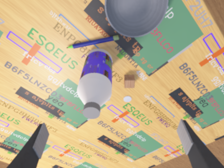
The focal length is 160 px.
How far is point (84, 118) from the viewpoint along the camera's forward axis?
565 millimetres

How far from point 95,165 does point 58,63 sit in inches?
22.06

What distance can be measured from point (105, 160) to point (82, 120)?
0.29 metres

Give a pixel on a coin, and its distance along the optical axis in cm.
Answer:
(127, 99), 50.6 cm

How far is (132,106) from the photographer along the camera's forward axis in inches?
20.76

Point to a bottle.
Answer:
(95, 82)

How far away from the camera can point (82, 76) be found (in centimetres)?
33.0

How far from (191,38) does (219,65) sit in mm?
125

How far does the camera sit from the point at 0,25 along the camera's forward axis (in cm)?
38.0

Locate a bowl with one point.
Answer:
(136, 4)

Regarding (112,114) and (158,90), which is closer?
(158,90)

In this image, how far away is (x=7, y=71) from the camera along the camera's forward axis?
453 mm

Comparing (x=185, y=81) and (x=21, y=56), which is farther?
(x=185, y=81)

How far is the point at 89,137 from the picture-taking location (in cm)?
63.3

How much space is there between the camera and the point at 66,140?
2.114 ft

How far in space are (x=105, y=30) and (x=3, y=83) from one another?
337 mm

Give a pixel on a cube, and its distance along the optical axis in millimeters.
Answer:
(129, 81), 434 millimeters

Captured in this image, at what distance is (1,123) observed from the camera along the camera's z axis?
1.917 ft

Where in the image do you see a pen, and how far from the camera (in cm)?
[94,42], 38.9 cm

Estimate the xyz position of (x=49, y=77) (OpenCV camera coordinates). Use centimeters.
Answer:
(-17.6, -1.7, 46.4)

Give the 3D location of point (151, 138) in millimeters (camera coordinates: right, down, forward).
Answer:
(160, 220, 634)
